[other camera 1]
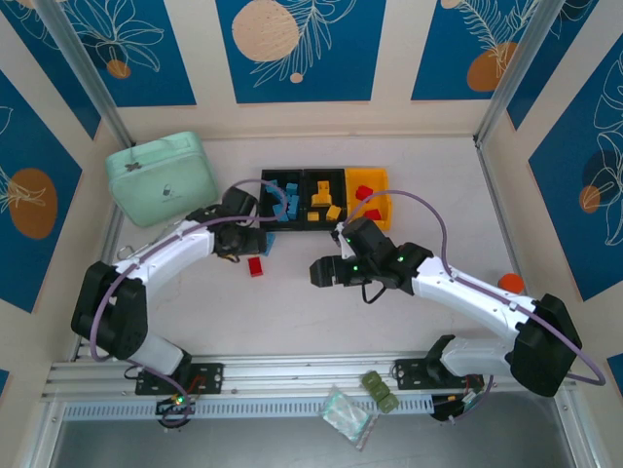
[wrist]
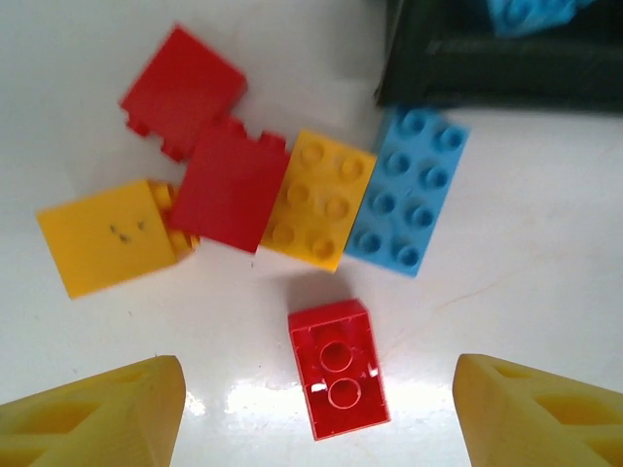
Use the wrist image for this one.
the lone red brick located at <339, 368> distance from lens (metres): 0.148
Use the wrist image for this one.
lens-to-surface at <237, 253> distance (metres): 0.164
